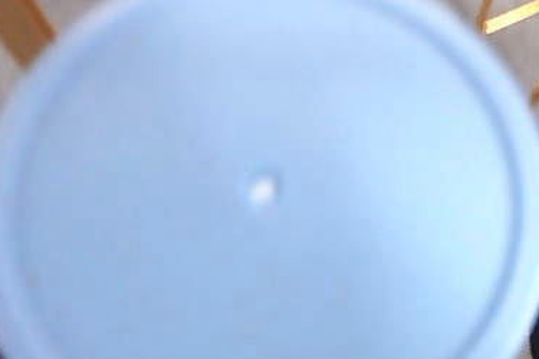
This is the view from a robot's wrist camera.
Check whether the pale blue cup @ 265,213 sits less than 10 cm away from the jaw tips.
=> yes
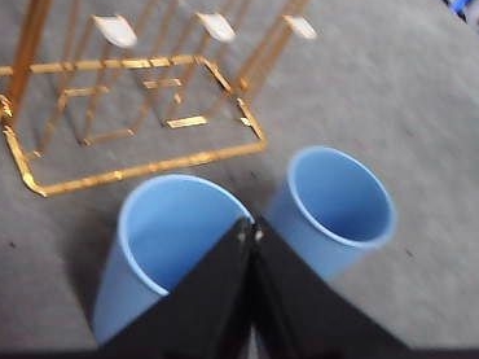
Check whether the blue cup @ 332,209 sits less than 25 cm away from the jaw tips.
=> no
